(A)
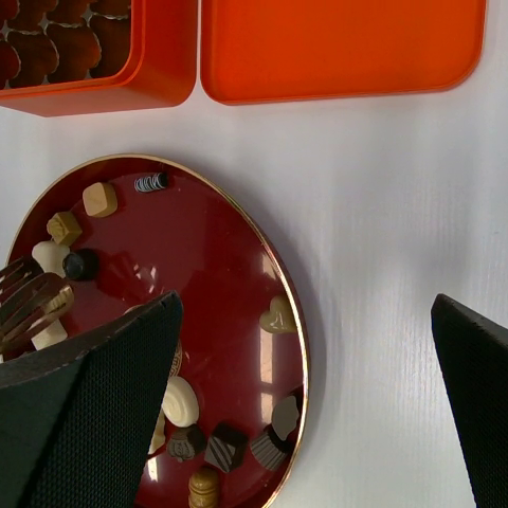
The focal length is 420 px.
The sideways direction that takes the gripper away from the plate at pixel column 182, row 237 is right.
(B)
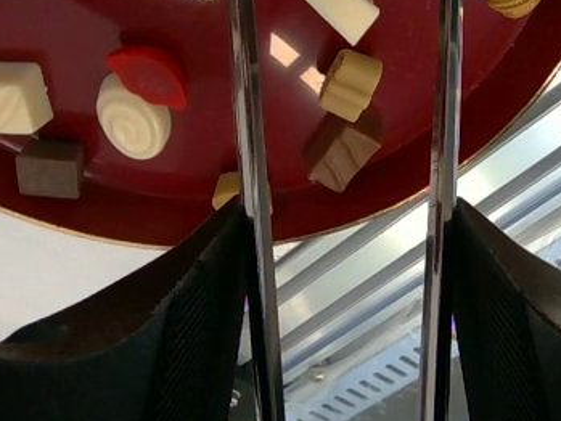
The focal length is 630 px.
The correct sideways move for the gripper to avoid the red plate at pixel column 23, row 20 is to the right.
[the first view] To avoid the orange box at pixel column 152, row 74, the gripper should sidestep right.
